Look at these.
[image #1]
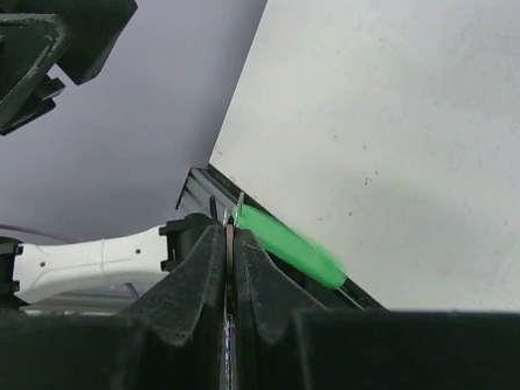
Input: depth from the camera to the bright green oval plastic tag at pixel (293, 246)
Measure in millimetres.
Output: Its depth is about 596 millimeters.
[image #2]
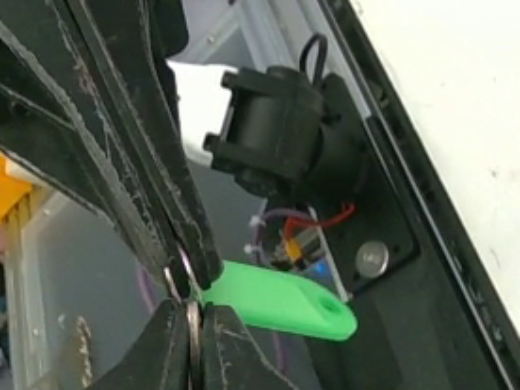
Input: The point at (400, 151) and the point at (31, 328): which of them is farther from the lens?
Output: I'd go with the point at (31, 328).
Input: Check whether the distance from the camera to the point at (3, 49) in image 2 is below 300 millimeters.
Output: Yes.
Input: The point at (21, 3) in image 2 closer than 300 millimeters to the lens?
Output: Yes.
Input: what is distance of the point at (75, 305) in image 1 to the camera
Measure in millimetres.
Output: It's roughly 850 millimeters from the lens.
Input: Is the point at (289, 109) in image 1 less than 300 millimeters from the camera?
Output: No.
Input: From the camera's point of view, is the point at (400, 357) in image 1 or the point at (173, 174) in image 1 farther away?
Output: Farther: the point at (173, 174) in image 1
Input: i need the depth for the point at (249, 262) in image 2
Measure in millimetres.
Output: It's roughly 682 millimeters from the lens.
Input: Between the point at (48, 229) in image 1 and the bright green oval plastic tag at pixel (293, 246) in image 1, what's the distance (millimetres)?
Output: Roughly 460 millimeters.
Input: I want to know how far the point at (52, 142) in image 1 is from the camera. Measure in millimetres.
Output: Somewhere near 736 millimeters.
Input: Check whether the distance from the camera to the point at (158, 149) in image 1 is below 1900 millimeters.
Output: Yes.
